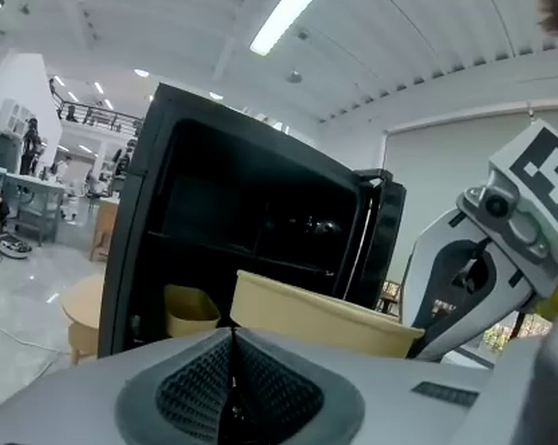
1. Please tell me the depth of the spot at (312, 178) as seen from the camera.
The depth is 301 millimeters.
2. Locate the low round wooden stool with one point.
(83, 309)
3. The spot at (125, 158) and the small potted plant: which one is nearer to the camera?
I can't find the small potted plant in this picture.
